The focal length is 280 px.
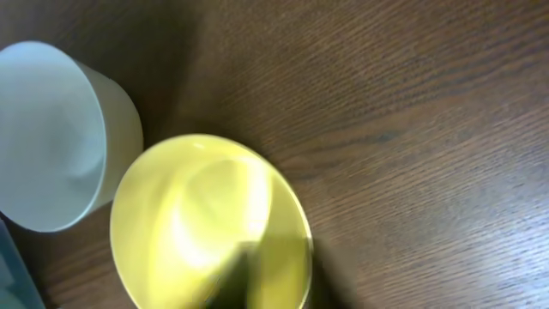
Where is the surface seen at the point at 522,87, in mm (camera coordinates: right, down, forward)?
(131, -34, 144)

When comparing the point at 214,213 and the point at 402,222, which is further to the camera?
the point at 214,213

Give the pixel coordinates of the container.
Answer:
(9,270)

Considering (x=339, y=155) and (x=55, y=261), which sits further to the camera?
(x=55, y=261)

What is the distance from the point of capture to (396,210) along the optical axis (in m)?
0.16

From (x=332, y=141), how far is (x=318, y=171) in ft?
0.07

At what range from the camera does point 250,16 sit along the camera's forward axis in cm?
18.1

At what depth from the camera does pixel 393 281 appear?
16.7cm

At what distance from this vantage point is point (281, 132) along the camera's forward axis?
18.0cm

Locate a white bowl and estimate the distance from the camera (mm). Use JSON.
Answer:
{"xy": [51, 138], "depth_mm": 223}

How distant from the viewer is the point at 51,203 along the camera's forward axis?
200 mm

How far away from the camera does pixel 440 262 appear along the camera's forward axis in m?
0.16

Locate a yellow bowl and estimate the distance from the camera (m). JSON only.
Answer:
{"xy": [198, 224], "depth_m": 0.185}

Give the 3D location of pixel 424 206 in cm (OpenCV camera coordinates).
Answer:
(8.8, 3.1, 16.0)

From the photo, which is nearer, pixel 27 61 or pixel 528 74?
pixel 528 74

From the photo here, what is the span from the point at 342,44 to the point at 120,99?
149 millimetres

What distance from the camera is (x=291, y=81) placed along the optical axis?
0.578 feet

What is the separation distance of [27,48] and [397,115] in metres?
0.23

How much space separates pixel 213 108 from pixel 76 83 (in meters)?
0.11

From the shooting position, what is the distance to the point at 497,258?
152mm
